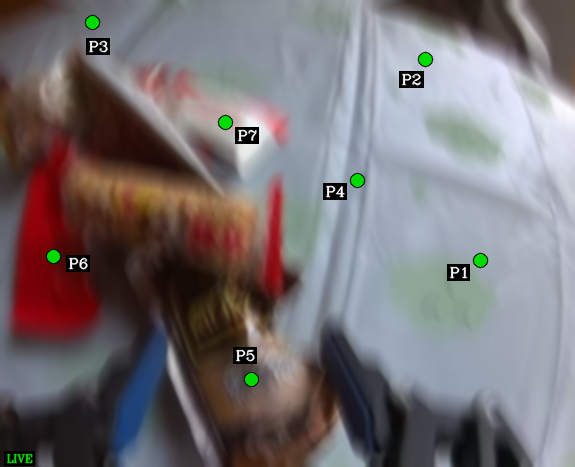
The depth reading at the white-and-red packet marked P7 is 16.8 centimetres.
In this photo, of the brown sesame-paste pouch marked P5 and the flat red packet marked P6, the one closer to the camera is the brown sesame-paste pouch.
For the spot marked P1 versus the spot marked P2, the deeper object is the spot marked P2.
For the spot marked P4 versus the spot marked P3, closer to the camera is the spot marked P4.
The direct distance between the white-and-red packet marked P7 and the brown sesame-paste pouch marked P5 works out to 13.3 centimetres.
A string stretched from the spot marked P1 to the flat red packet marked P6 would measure 23.9 centimetres.
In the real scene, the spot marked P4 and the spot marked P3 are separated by 35.5 centimetres, point to point.
